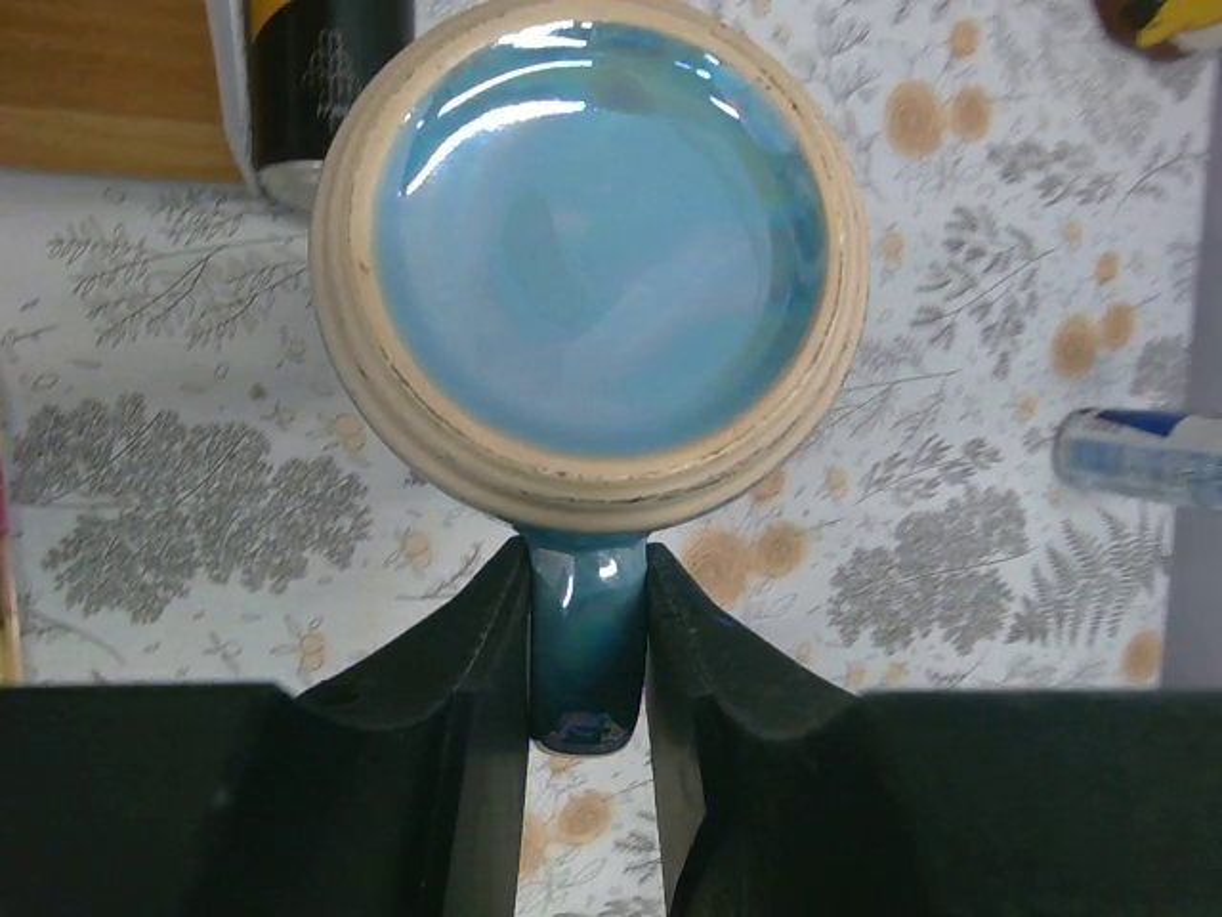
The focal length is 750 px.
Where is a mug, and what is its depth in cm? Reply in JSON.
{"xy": [592, 230], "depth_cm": 10.3}
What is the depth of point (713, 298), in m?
0.104
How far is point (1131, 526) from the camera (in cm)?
50.6
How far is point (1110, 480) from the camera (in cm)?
44.0
